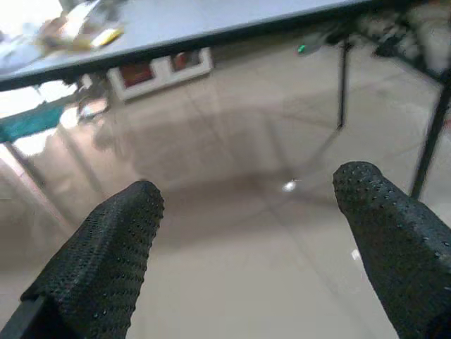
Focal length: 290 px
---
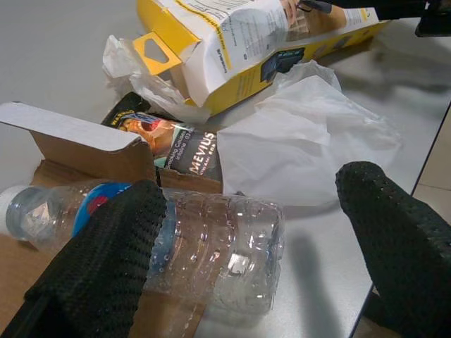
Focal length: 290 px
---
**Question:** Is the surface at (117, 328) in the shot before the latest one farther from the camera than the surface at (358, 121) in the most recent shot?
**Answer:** no

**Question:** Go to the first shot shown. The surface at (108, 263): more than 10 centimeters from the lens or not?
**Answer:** no

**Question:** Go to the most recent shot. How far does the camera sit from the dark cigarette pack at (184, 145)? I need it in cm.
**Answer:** 17.4 centimeters

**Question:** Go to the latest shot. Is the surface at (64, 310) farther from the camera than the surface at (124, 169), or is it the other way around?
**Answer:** the surface at (124, 169)

